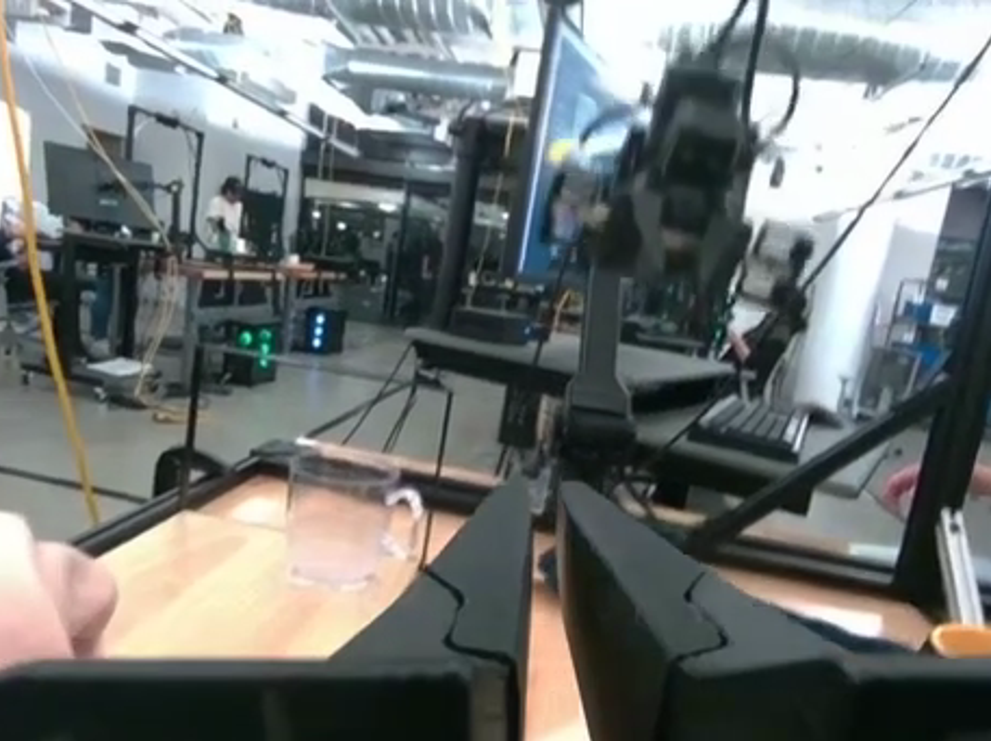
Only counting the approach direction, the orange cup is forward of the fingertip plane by 234 millimeters.
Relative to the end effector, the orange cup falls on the right.
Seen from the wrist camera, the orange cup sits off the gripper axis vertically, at 214 millimeters down.
